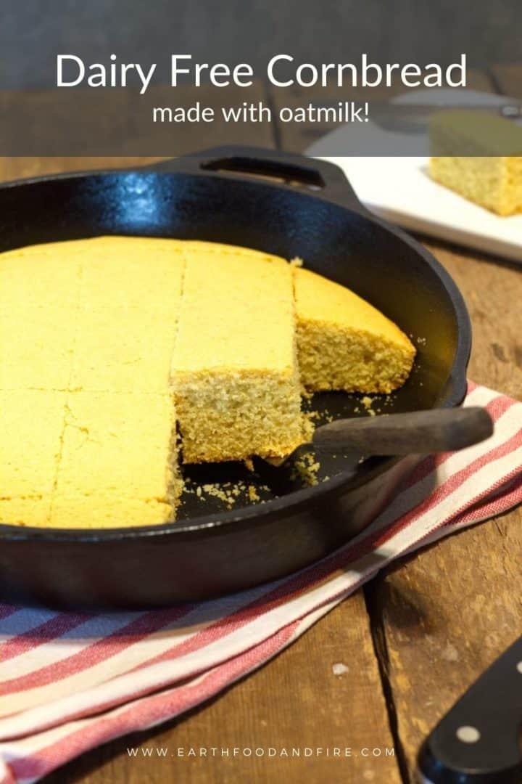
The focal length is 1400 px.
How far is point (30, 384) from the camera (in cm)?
79.3
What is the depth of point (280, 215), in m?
0.910
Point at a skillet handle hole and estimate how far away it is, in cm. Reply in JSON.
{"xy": [267, 170], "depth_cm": 91.9}
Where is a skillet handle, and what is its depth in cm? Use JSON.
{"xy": [271, 168], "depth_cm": 91.5}
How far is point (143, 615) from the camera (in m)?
0.711
